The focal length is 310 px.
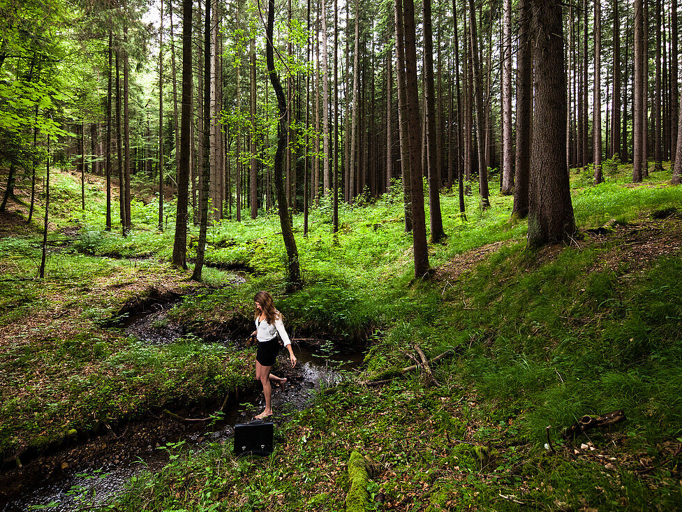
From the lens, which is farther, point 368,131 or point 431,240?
point 368,131

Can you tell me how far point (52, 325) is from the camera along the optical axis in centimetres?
707

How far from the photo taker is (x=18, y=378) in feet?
17.0

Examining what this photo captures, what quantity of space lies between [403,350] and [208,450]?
376cm

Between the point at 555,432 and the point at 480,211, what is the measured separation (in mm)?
12184

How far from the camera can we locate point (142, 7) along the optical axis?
16.4 meters

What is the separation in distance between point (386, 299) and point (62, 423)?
22.8 ft

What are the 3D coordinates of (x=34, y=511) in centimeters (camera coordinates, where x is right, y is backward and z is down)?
(-346, -342, 289)

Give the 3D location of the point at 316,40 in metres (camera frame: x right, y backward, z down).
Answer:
(-1.71, -21.55, -14.93)

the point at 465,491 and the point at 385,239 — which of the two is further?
the point at 385,239

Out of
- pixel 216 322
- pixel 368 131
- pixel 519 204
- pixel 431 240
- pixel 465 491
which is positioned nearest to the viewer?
pixel 465 491

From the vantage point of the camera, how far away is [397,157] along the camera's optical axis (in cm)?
3405

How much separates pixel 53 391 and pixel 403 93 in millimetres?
11217

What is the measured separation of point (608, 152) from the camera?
33.5 meters

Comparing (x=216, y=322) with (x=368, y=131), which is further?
(x=368, y=131)

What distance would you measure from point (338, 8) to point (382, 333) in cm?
2018

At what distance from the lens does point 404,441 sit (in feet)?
12.9

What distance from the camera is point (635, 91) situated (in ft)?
50.8

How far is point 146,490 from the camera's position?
363 centimetres

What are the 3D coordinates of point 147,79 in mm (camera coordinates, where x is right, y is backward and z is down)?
(-23601, -37322, -21459)

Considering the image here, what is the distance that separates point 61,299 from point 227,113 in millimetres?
7358

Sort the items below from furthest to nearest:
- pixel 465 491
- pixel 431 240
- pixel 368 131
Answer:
1. pixel 368 131
2. pixel 431 240
3. pixel 465 491

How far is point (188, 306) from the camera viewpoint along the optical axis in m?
8.86
